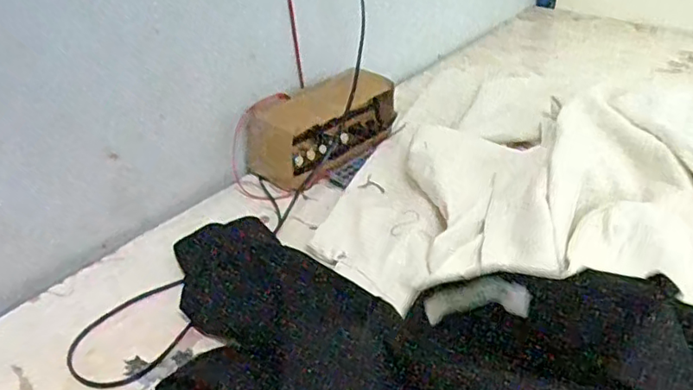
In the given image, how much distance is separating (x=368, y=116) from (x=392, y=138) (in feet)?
0.137

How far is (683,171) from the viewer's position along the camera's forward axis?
50.5 centimetres

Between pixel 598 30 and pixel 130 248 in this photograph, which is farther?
pixel 598 30

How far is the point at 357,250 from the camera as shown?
1.776ft

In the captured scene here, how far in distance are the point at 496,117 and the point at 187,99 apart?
0.353m

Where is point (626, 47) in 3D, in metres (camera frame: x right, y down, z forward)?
(0.478, -0.252, 1.006)

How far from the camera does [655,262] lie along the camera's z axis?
46.5 centimetres

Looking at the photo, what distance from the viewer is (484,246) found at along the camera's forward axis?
0.494 m

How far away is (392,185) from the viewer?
2.063 feet

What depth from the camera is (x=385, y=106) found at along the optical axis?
71.3 centimetres

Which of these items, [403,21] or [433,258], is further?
[403,21]

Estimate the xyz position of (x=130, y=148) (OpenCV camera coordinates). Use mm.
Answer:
(-202, -43, 553)

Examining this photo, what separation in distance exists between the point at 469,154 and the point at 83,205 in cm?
37.6

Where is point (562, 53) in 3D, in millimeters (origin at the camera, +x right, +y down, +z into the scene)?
(368, -241, 1008)

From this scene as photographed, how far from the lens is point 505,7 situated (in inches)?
42.13

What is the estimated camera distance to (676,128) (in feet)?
1.726

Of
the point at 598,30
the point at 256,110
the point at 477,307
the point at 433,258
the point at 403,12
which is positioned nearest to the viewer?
the point at 477,307

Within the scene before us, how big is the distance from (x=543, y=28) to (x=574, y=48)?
88 mm

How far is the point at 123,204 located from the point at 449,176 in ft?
1.045

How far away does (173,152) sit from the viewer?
604 millimetres

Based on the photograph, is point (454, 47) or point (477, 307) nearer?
point (477, 307)

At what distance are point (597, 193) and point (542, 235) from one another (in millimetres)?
81

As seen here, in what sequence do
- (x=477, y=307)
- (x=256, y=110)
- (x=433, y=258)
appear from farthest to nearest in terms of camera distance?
(x=256, y=110), (x=433, y=258), (x=477, y=307)
